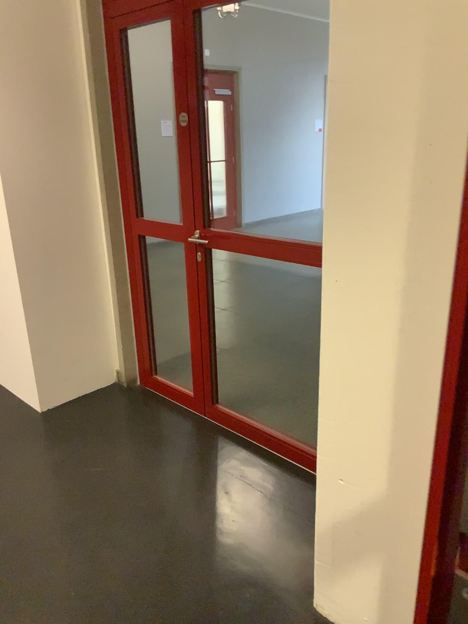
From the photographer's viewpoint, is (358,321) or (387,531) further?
(387,531)

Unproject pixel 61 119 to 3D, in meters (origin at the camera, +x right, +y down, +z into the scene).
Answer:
(-0.93, -1.00, 2.80)

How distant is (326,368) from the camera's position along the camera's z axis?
1448 mm

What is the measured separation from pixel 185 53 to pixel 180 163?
503 mm

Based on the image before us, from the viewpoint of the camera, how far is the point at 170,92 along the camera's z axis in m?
3.17

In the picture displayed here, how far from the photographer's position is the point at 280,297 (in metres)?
4.95

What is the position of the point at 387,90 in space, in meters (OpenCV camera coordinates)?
(0.34, -0.47, 1.13)

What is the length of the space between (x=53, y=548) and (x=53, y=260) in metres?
1.53

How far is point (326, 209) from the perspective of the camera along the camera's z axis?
1.36 metres

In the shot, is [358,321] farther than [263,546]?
No

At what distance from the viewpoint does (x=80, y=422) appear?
2.94 m

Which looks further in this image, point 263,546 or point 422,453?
point 263,546

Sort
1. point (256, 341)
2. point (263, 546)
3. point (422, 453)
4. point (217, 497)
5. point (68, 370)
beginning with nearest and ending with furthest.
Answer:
point (422, 453), point (263, 546), point (217, 497), point (68, 370), point (256, 341)

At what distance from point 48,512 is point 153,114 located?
7.94ft

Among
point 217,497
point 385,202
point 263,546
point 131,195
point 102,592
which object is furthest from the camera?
point 131,195

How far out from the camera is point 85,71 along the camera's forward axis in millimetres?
2830

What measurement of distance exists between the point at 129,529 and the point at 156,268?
1849 mm

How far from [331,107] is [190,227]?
144 centimetres

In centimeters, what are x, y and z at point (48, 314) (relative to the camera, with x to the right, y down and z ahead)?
(-106, 5, 297)

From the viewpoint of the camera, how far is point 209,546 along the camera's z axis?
2.03 meters

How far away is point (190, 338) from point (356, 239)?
1651 mm

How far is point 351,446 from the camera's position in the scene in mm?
1461

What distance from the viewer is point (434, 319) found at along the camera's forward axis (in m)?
1.18
